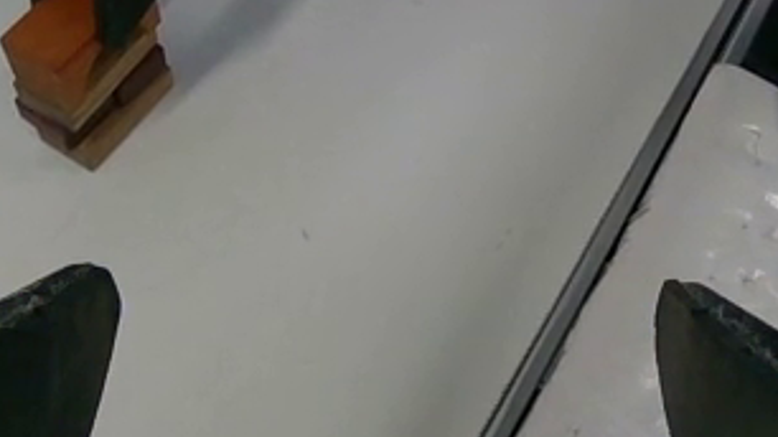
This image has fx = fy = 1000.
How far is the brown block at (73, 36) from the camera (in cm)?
40.2
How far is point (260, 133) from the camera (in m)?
0.467
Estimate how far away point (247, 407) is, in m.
0.404
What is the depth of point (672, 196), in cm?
47.7
